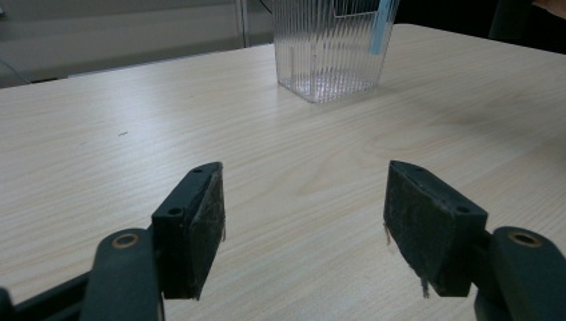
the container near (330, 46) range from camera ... 27.4 centimeters
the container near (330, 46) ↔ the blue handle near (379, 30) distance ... 6.2 centimeters
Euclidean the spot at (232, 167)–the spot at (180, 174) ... 3.8 centimeters
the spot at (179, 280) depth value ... 7.1 centimeters
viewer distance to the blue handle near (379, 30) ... 29.3 centimeters
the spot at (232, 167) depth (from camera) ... 21.8 centimeters
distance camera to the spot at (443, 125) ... 27.2 centimeters
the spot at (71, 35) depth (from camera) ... 116.1 centimeters
